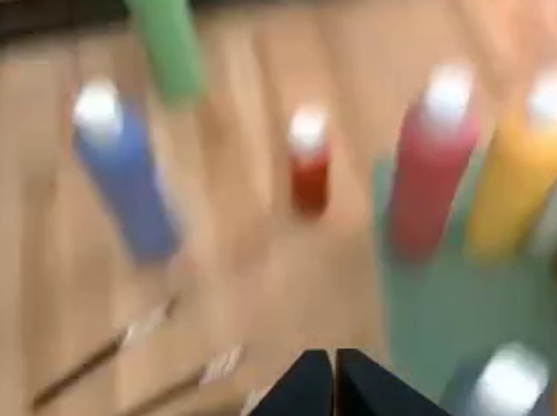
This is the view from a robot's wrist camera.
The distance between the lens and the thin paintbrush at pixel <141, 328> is 48.7 centimeters.
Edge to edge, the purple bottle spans 4.2 centimeters.
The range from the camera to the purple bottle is 39.8 centimeters.
